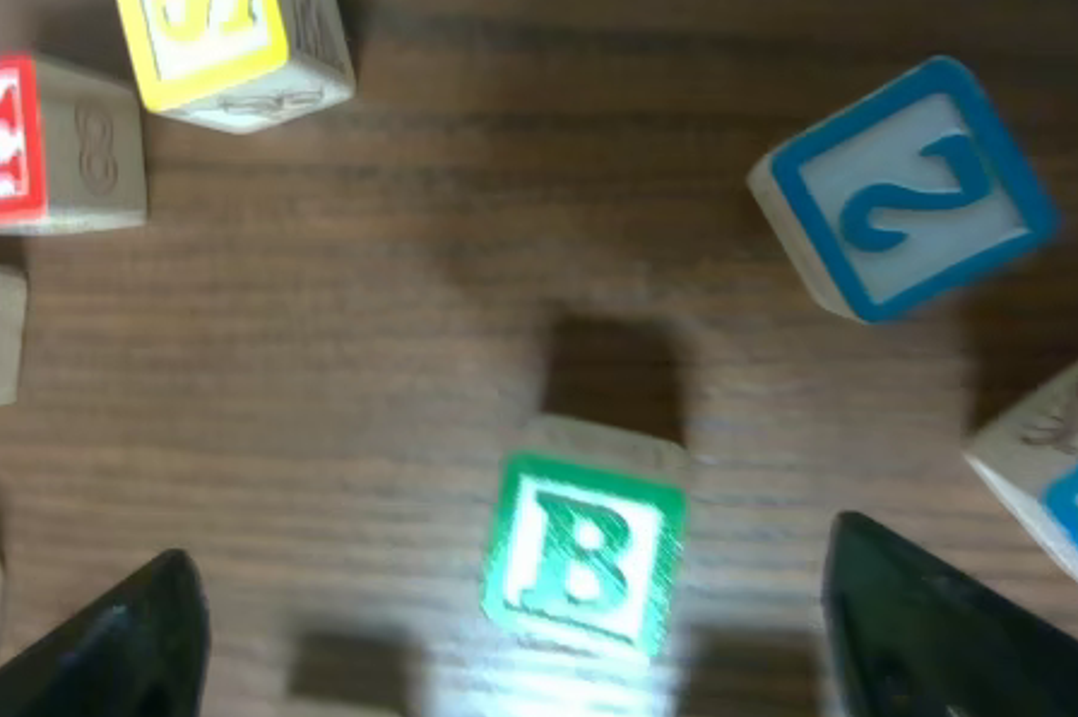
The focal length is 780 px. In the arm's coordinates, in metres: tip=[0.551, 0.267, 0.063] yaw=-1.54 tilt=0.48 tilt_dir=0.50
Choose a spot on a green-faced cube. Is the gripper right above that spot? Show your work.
Green-faced cube: at (585, 525)
Going straight down, the gripper lands at: (536, 530)
Error right in the picture ≈ 0.008 m
Error up in the picture ≈ 0.002 m
Picture right, in the arm's axes = (cos(yaw), sin(yaw)) = (cos(-1.54), sin(-1.54)) = (0.031, -1.000)
Picture up, in the arm's axes = (-sin(yaw), cos(yaw)) = (1.000, 0.031)
Move = error right × picture right + error up × picture up = 0.008 × (0.031, -1.000) + 0.002 × (1.000, 0.031) = (0.002, -0.008) m
Target = tip + move = (0.551, 0.267) + (0.002, -0.008) = (0.553, 0.259) m
Length of the move = √(0.002² + (-0.008)²) = 0.008 m
Lined up (within 0.02 m)? 0.008 < 0.02, so yes
